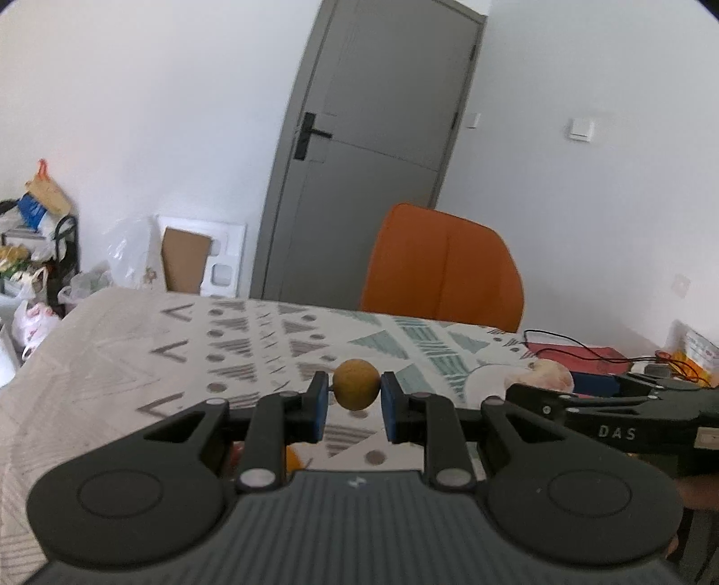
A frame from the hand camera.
the bench located at <113, 361> observed depth: 26.2cm
distance from camera to the small round tan-brown fruit located at <356, 383>: 14.3cm
pixel <491, 491> range from camera: 5.3cm
